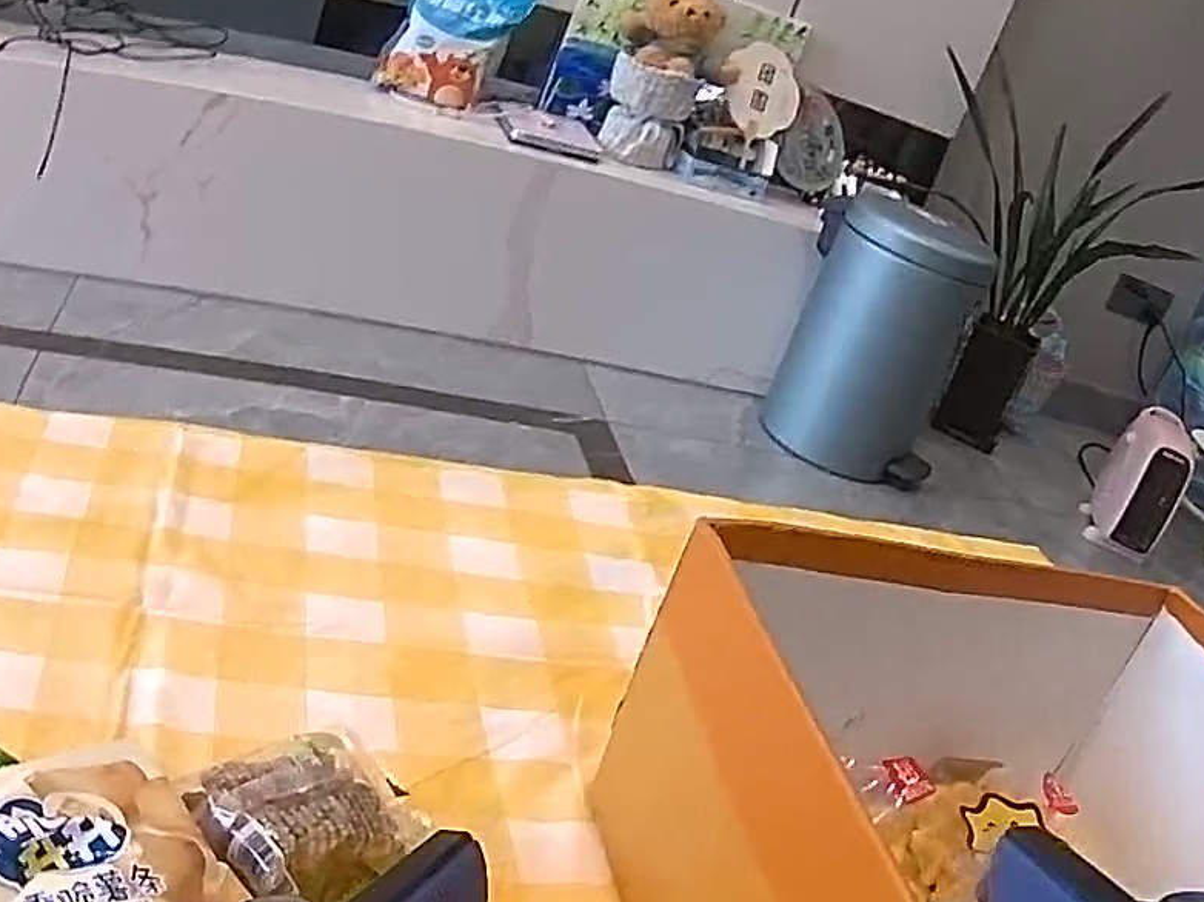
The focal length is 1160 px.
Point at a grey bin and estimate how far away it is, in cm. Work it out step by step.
Pixel: (864, 371)
Edge pixels: (802, 309), (949, 369)
Size in the image = √((949 - 802)² + (369 - 309)²) = 159 px
Physical size ≈ 23.3 cm
Distance from the camera = focal length × physical size / size in the image = 1160 × 23.3 / 159 = 170.0 cm
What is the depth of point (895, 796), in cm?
40.4
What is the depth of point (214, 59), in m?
1.423
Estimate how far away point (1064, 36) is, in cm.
188.6
